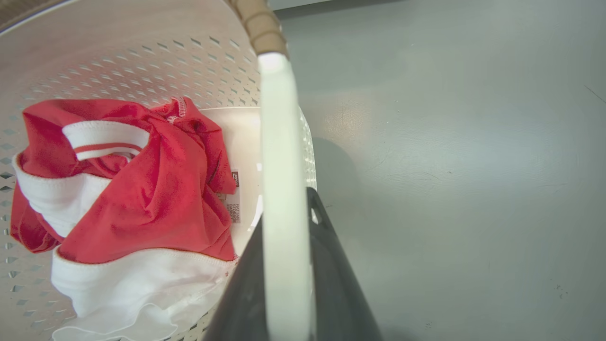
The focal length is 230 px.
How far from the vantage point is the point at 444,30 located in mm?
277

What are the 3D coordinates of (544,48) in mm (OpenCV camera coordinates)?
(285, -166, 257)

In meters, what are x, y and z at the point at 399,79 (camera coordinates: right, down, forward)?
(0.117, -0.132, 0.279)

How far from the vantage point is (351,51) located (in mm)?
285

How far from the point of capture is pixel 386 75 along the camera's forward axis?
281mm

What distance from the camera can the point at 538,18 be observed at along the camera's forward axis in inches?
10.29

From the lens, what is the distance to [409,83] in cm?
27.8

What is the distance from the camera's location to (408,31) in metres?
0.28

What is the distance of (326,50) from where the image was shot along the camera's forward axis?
288mm

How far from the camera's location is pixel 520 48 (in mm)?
259

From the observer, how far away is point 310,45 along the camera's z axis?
291 millimetres
